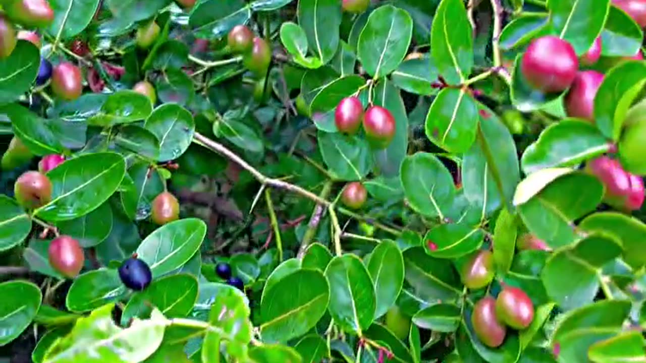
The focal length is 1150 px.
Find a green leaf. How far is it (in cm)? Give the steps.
Location: (401, 130)
Opposite edges: (391, 82), (392, 176)
Size in the image = √((392 - 391)² + (176 - 82)²) = 94 px
Physical size ≈ 4.8 cm
Distance = focal length × physical size / size in the image = 1150 × 4.8 / 94 = 58.7 cm
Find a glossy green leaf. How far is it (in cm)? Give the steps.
Location: (82, 185)
Opposite edges: (39, 216), (121, 157)
Size in the image = √((121 - 39)² + (216 - 157)²) = 101 px
Physical size ≈ 4.8 cm
Distance = focal length × physical size / size in the image = 1150 × 4.8 / 101 = 54.7 cm
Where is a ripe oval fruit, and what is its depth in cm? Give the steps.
Location: (549, 64)
Opposite edges: (530, 43), (569, 86)
Size in the image = √((569 - 530)² + (86 - 43)²) = 58 px
Physical size ≈ 2.2 cm
Distance = focal length × physical size / size in the image = 1150 × 2.2 / 58 = 43.6 cm
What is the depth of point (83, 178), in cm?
54.6
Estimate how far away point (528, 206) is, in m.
0.44
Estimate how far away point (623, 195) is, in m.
0.43
